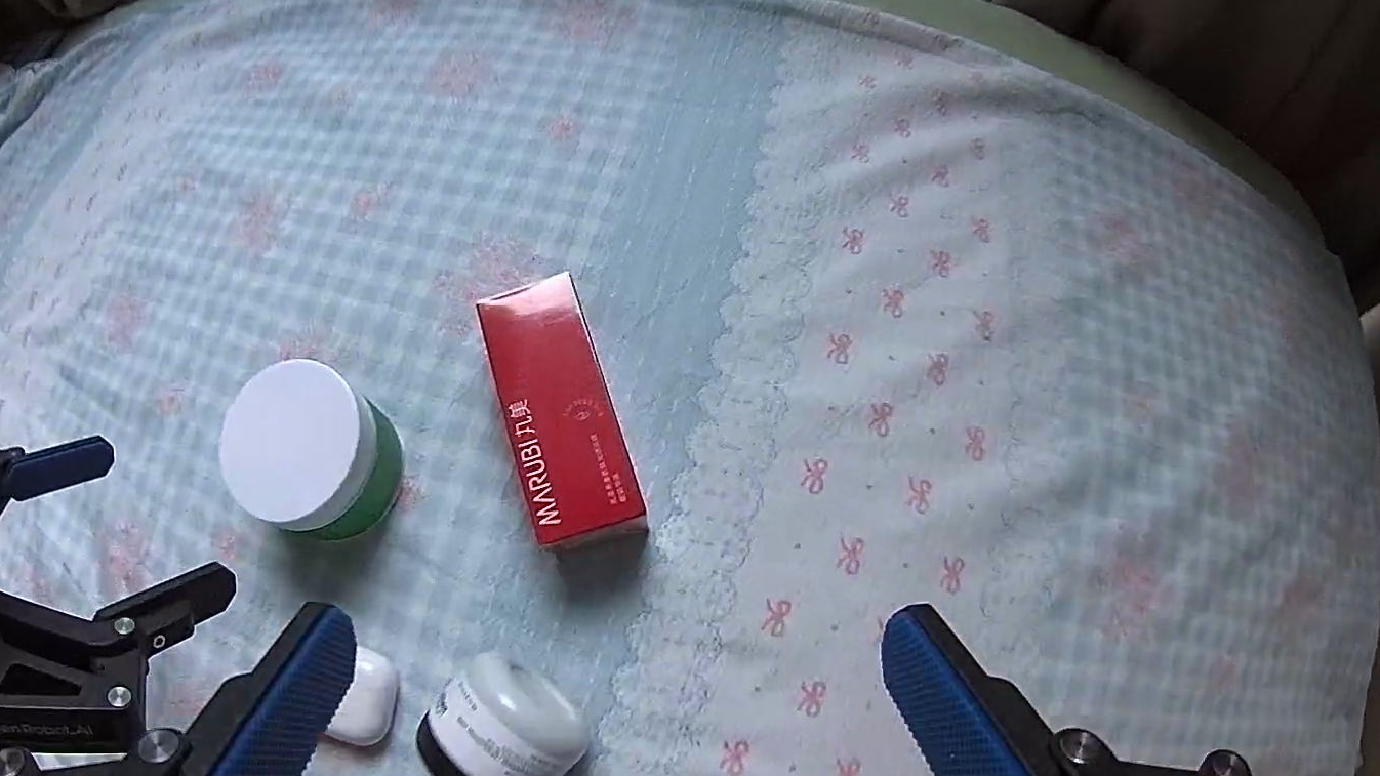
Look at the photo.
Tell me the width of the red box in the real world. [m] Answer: Around 0.041 m, I'd say.
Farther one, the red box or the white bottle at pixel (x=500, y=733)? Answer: The more distant is the red box.
